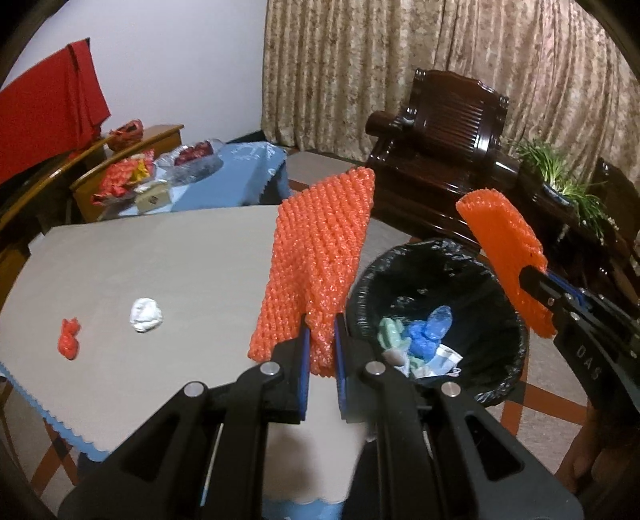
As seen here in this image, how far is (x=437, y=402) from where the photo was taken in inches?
2.46

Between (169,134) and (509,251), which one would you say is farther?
(169,134)

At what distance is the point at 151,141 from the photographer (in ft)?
3.530

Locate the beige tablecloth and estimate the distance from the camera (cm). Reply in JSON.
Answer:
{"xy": [168, 256], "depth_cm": 47.9}

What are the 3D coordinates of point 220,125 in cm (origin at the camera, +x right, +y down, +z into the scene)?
(-96.5, -129.8, 192.0)

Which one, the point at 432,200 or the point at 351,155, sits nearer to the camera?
the point at 432,200

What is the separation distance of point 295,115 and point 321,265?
250.0 cm

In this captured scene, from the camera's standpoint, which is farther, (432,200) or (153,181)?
(432,200)

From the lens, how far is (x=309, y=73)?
1772mm

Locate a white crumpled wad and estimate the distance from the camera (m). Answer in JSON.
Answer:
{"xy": [146, 314], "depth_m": 0.338}

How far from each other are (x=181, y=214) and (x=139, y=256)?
0.177m

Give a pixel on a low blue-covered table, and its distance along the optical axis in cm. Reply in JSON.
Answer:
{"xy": [235, 167], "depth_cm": 81.6}

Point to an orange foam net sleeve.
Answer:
(320, 256)

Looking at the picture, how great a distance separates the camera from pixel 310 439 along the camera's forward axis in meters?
0.256

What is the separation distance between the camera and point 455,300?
1.555 feet

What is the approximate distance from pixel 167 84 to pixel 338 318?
2.161 m

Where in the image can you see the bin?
(497,287)

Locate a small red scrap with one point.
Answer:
[69,337]

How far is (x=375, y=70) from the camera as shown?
154.2 centimetres

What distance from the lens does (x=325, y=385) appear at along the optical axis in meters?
0.311

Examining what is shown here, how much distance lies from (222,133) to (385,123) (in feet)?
5.422

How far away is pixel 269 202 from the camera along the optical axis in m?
1.048

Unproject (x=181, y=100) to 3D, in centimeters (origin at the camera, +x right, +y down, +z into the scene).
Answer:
(-114.6, -132.5, 143.3)
